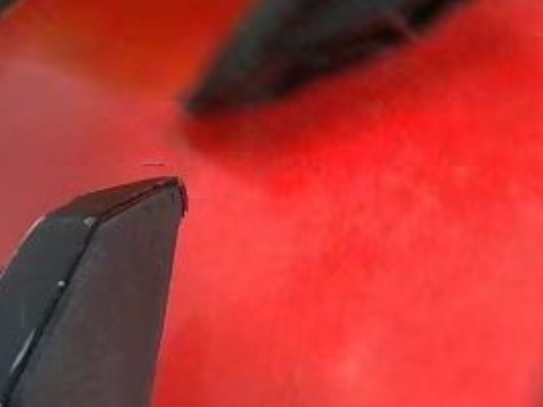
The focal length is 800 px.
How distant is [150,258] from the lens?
0.093 m

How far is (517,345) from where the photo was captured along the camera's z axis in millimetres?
114

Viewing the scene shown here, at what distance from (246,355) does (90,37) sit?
0.244ft

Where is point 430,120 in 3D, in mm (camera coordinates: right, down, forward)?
(29, -15, 141)

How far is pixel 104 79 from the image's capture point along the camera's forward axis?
0.153 m

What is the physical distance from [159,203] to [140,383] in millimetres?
21

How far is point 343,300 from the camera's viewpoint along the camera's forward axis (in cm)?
12.2

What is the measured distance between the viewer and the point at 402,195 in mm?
133

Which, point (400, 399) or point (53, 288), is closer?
point (53, 288)

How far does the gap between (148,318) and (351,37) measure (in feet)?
0.192

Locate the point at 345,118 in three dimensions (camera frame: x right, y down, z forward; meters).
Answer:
(0.013, -0.015, 0.142)

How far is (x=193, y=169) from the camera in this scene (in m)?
0.139

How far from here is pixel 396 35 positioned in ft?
0.431

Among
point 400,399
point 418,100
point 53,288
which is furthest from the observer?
point 418,100

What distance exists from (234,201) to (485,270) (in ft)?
0.139

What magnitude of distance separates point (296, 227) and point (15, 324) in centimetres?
6.7

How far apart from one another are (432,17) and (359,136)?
2.4cm

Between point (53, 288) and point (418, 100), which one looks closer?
point (53, 288)

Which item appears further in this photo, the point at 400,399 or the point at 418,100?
the point at 418,100

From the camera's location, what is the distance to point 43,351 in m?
0.067

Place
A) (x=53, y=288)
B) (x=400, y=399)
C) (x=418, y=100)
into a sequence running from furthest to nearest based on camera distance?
1. (x=418, y=100)
2. (x=400, y=399)
3. (x=53, y=288)

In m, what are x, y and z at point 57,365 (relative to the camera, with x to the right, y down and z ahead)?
(-0.017, 0.013, 0.069)

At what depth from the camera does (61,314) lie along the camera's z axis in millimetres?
70
